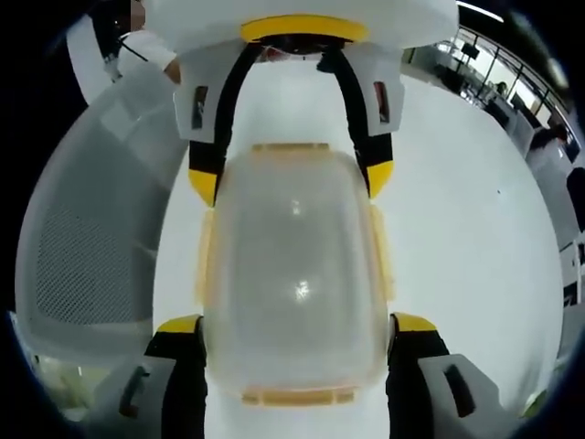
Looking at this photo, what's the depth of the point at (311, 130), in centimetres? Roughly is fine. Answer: The depth is 27 centimetres.
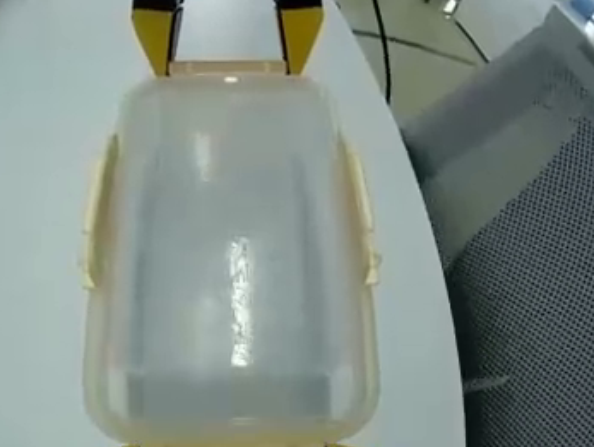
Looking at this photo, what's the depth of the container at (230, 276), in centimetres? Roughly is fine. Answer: The depth is 18 centimetres.
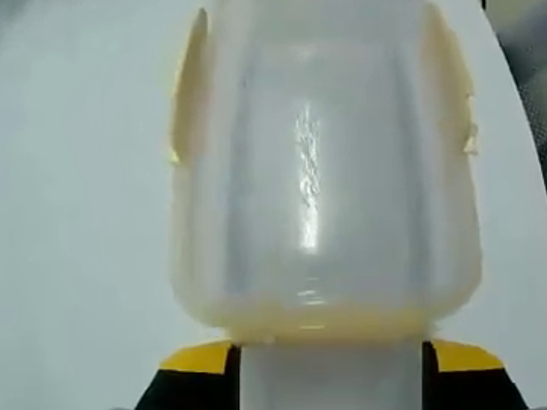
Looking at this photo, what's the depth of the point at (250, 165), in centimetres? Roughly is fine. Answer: The depth is 19 centimetres.
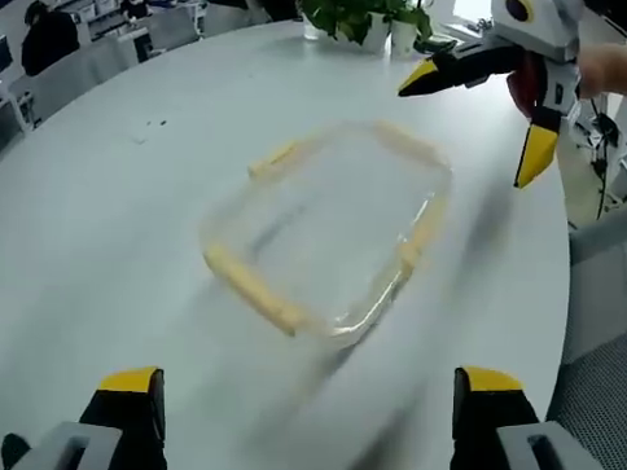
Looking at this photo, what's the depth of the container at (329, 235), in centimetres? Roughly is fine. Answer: The depth is 24 centimetres.
